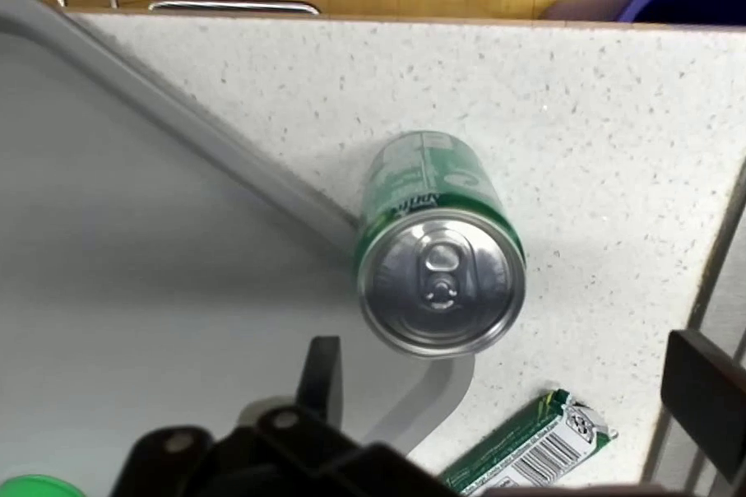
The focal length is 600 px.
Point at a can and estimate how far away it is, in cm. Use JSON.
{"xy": [437, 248], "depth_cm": 18.6}
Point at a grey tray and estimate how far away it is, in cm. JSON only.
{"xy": [105, 281], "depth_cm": 30.2}
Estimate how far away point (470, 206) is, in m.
0.183
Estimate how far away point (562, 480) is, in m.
0.376
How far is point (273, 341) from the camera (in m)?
0.321
